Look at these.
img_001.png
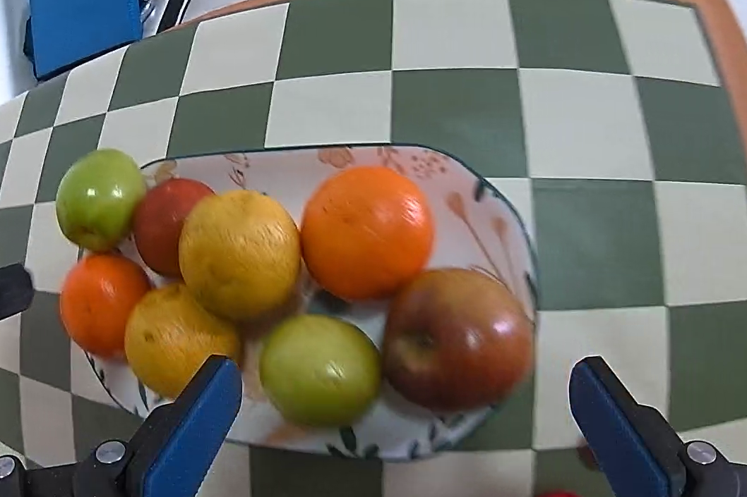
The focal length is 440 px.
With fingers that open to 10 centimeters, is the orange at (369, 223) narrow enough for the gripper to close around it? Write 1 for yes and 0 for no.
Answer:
1
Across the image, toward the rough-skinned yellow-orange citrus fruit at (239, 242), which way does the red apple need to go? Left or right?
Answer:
Left.
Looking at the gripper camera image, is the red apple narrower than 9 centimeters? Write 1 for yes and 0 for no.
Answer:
1
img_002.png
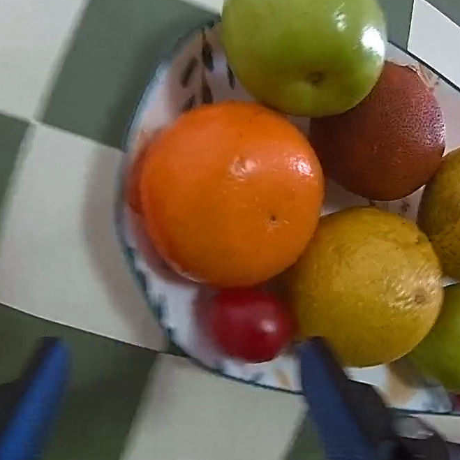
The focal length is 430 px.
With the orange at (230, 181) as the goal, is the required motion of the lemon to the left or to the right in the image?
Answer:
Left.
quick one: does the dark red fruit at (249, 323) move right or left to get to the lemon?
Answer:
Right.
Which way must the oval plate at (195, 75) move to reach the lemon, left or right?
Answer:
Right.
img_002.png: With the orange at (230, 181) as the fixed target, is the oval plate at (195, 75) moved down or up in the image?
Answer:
Down.
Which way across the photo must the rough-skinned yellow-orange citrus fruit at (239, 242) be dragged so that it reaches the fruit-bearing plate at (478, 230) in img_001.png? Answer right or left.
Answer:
Right.
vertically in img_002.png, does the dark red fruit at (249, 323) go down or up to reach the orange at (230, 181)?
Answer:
Up.
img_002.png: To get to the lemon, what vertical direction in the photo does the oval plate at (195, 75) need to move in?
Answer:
Down.
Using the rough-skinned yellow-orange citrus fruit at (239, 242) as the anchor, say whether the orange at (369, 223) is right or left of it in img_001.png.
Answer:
Right.
